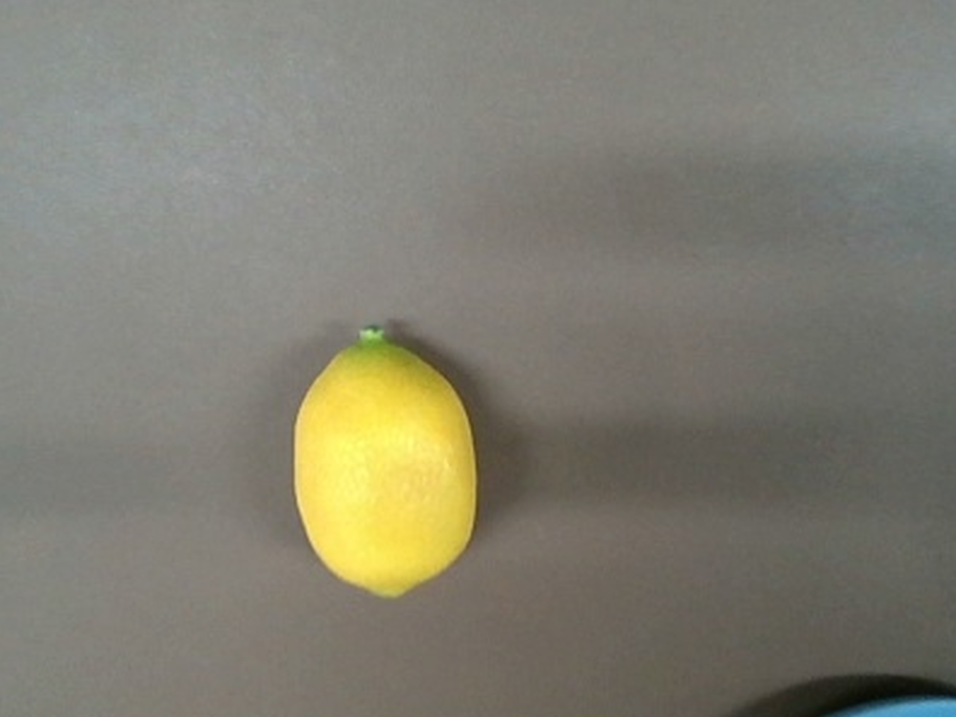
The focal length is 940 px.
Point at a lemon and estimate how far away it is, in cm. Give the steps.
Position in the image: (382, 430)
Edge pixels: (385, 336), (385, 595)
Apparent span = 595 - 336 = 259 px
Real span ≈ 8.8 cm
Distance from the camera = focal length × real span / apparent span = 940 × 8.8 / 259 = 31.9 cm
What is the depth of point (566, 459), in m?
0.36
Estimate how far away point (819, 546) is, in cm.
36.9
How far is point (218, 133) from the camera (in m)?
0.33
